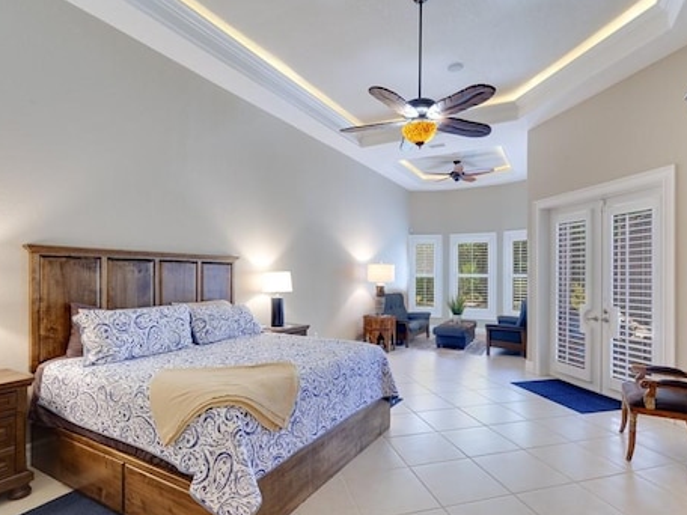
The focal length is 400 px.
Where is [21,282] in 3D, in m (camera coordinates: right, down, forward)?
(-2.20, 0.18, 2.83)

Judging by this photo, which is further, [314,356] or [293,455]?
[314,356]

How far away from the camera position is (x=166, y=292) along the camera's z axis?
372 centimetres

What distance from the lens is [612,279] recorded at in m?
4.13

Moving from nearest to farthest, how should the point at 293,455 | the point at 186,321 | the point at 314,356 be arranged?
the point at 293,455, the point at 314,356, the point at 186,321

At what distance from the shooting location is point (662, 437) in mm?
3119

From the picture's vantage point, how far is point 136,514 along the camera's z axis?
211 cm

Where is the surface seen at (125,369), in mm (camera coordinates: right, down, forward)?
(-1317, 686, 2464)

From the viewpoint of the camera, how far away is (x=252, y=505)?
1.70 meters

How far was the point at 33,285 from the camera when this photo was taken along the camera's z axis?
2.85 meters

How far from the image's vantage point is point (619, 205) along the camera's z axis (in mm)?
4041

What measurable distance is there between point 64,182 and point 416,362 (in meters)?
4.78

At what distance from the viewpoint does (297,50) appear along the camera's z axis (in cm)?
391

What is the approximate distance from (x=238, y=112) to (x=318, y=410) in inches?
136

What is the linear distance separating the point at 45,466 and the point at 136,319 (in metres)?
1.07

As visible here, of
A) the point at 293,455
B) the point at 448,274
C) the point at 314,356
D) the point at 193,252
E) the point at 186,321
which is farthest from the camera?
the point at 448,274

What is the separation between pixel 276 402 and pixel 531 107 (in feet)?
14.3

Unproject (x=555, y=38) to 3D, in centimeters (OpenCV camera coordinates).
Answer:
(192, -198, 365)

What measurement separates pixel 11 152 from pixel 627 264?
5.27 m

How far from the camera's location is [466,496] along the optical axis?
2.32 meters

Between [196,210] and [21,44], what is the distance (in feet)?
5.65

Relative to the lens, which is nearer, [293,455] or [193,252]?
[293,455]

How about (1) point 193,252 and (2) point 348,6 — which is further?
(1) point 193,252
